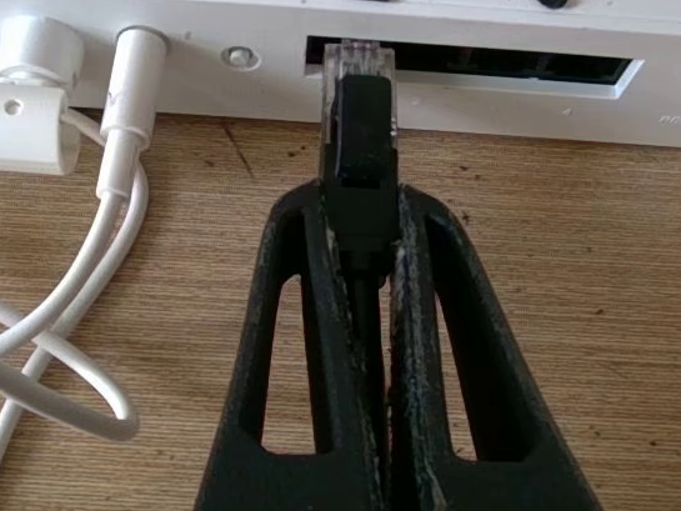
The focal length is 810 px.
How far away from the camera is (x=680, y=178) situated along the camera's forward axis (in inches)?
6.49

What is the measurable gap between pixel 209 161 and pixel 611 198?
0.260 ft

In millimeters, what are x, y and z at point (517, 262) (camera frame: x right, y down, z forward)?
(33, 1, 155)

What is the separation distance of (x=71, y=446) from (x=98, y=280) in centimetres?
2.9

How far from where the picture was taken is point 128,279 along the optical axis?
0.483ft

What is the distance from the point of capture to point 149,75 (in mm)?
135

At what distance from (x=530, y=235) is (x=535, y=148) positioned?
2.0 centimetres

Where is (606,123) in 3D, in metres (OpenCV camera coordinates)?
(0.051, -0.026, 0.159)

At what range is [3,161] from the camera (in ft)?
0.422

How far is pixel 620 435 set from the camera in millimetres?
143

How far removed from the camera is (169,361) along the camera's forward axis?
0.465 ft

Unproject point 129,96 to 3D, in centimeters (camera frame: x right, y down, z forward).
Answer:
(-3.5, -2.6, 13.2)

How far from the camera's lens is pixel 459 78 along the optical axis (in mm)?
150

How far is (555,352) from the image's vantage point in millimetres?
148

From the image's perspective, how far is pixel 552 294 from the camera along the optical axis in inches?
6.01
